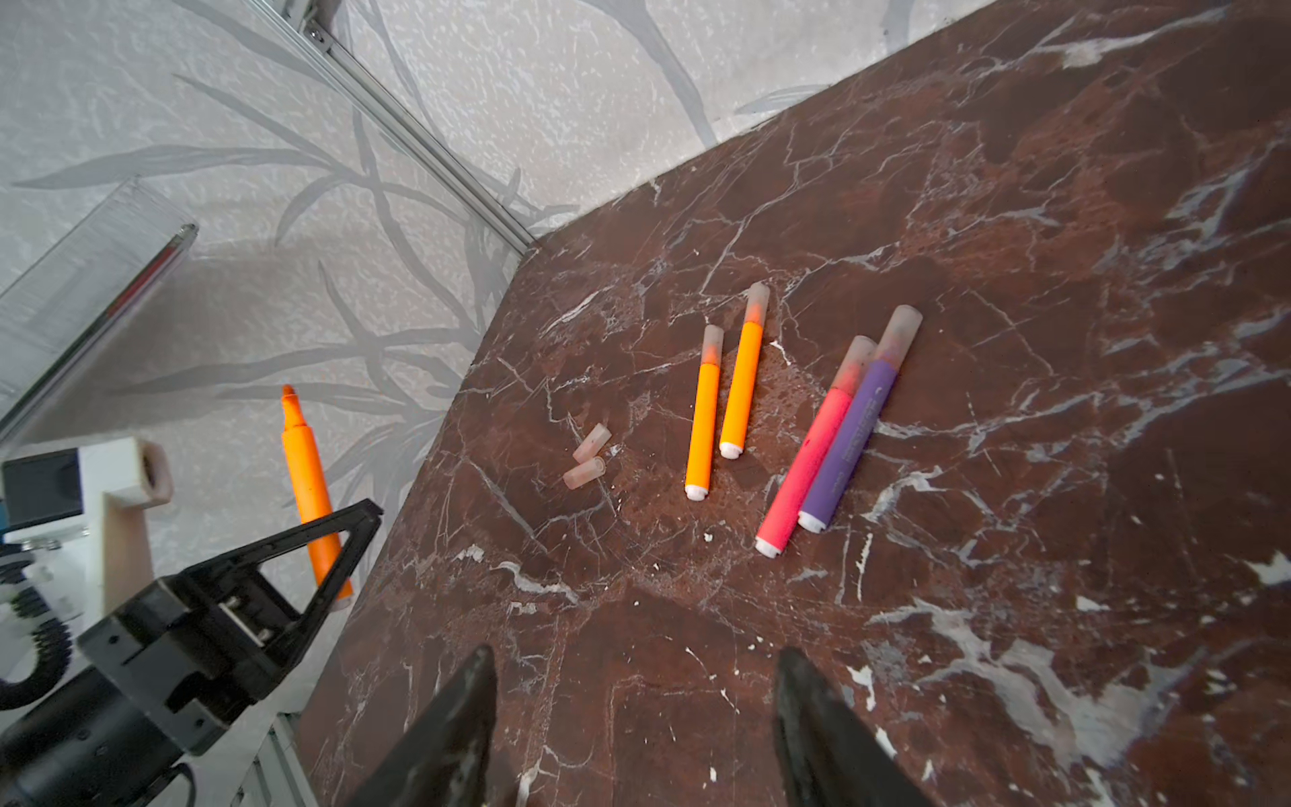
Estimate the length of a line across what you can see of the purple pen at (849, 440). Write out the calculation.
True span ≈ 13.5 cm
Edges: (808, 530), (912, 307)
Span in pixels = √((912 - 808)² + (530 - 307)²) = 246 px
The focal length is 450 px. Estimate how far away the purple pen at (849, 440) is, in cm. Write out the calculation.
Depth = focal length × true span / span in pixels = 450 × 13.5 / 246 = 24.7 cm
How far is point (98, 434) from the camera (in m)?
0.469
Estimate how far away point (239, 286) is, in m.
0.552
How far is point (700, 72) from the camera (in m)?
0.501
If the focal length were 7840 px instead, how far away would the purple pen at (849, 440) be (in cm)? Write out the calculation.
Depth = focal length × true span / span in pixels = 7840 × 13.5 / 246 = 430.2 cm
